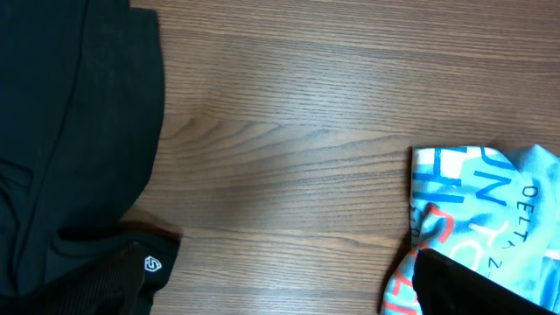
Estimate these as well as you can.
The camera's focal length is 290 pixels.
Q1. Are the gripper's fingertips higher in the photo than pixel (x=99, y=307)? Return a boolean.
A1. True

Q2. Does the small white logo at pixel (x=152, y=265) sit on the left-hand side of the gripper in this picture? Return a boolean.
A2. True

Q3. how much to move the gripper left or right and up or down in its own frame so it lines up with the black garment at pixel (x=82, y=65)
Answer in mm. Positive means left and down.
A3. (+198, -32)

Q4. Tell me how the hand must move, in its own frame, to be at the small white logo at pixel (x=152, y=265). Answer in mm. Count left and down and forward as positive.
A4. (+140, +169, +154)

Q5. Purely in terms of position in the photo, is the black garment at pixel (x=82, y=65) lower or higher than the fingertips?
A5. Higher

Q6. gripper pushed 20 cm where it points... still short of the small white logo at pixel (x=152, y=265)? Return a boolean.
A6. False

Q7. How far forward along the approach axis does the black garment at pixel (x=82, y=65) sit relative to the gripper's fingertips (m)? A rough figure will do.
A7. 0.22

